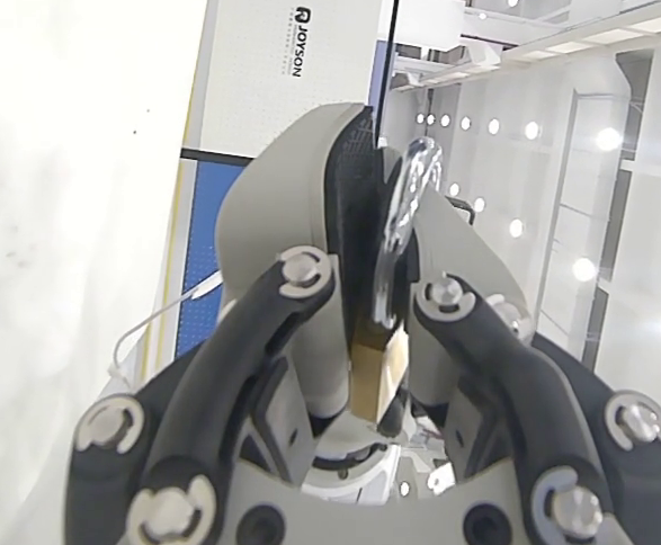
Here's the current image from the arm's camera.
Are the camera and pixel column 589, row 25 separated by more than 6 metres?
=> Yes.
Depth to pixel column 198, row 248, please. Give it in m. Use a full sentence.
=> The distance from the camera to pixel column 198, row 248 is 3.46 metres.
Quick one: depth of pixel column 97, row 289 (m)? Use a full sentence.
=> The depth of pixel column 97, row 289 is 0.47 metres.
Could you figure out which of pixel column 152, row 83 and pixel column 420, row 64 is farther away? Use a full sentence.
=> As for pixel column 152, row 83 and pixel column 420, row 64, the farther away is pixel column 420, row 64.
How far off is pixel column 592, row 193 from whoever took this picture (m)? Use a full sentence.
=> The distance from the camera to pixel column 592, row 193 is 8.37 metres.
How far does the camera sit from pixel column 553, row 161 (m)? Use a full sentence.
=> Pixel column 553, row 161 is at a depth of 8.85 metres.
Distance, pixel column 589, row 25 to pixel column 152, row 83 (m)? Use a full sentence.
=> The actual distance between pixel column 589, row 25 and pixel column 152, row 83 is close to 8.76 metres.
